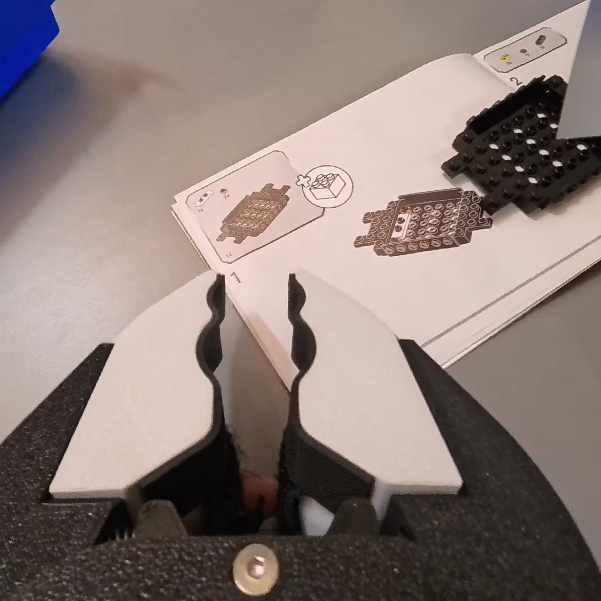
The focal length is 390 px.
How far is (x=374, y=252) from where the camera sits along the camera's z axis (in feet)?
0.580

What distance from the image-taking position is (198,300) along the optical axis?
10.7cm

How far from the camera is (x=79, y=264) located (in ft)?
0.534

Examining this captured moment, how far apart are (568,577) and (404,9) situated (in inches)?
11.58

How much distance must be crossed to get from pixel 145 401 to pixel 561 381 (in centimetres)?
15.8

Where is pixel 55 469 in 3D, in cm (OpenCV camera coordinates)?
(-4.2, 2.9, 6.2)

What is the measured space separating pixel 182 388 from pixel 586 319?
17.1cm

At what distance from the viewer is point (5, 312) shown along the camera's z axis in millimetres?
151

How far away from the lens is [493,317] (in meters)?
0.169

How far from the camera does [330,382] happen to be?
84mm

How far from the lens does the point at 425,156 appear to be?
0.651 feet

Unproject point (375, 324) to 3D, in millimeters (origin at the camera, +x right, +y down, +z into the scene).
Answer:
(19, 6, 103)

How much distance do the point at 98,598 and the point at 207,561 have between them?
0.044 feet

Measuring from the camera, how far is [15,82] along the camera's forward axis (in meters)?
0.188

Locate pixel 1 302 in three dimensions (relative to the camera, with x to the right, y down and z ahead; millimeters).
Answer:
(-129, 1, 152)

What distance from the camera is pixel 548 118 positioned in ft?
0.674
